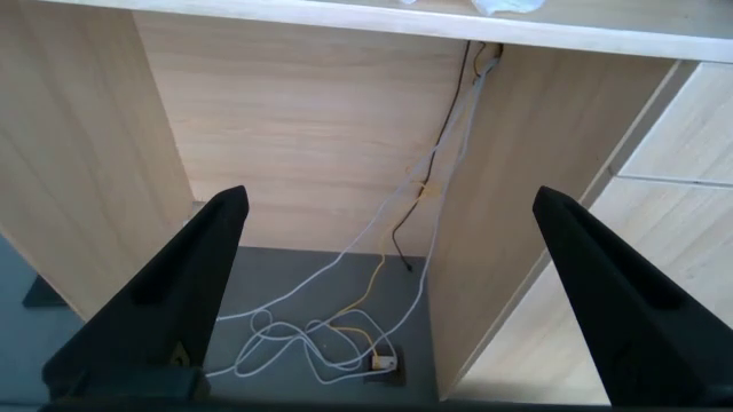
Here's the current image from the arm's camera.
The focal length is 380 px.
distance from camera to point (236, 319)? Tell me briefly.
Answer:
About 120.1 centimetres from the camera.
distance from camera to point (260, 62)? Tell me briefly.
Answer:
About 87.9 centimetres from the camera.
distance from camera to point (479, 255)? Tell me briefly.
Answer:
About 84.6 centimetres from the camera.
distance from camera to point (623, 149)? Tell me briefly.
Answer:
About 42.2 centimetres from the camera.
